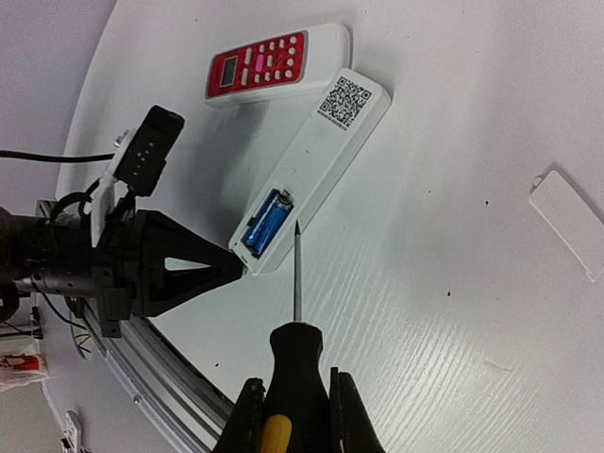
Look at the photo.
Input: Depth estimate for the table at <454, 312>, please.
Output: The camera is 0.167 m from the table at <454, 312>.
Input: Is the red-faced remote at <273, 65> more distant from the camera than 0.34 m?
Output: no
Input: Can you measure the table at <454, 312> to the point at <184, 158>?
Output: My estimate is 0.262 m.
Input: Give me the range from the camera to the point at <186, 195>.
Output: Roughly 0.292 m from the viewpoint.
